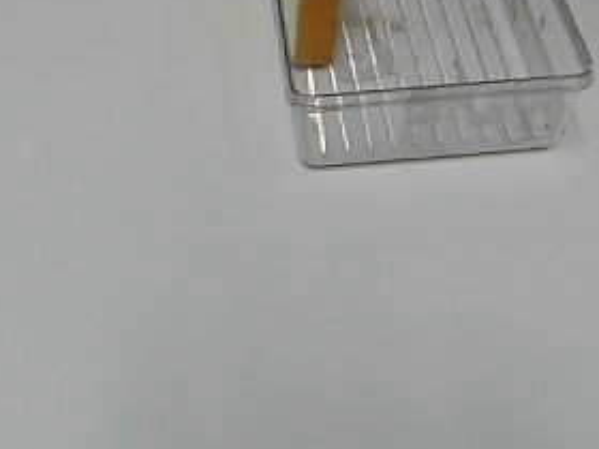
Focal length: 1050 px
(1) Is pixel (266, 28) set back farther from the camera than pixel (217, 360)? Reply YES or NO.
Solution: YES
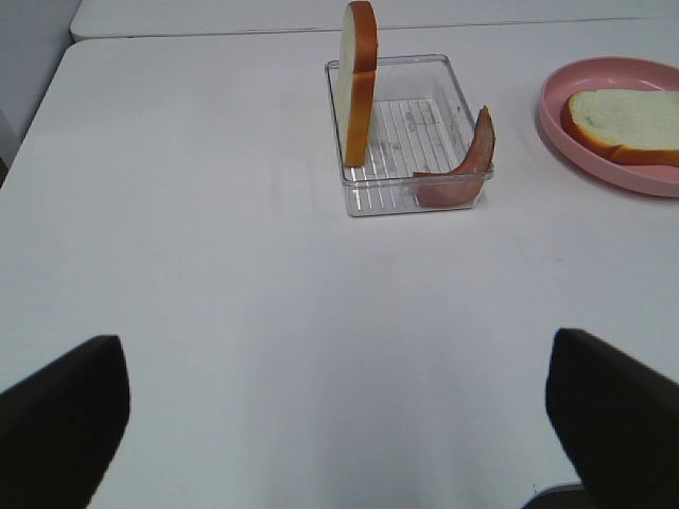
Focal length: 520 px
(2) Is pixel (384, 456) set back farther from the camera than pixel (68, 93)? Reply YES or NO.
Solution: NO
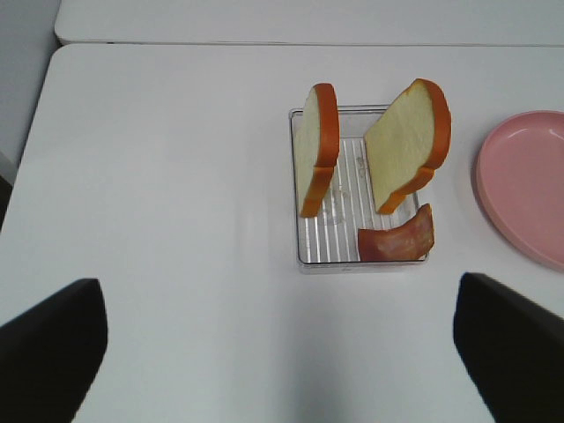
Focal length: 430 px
(3) Is pixel (422, 343) set back farther from the camera than pixel (347, 71)? Reply YES or NO.
Solution: NO
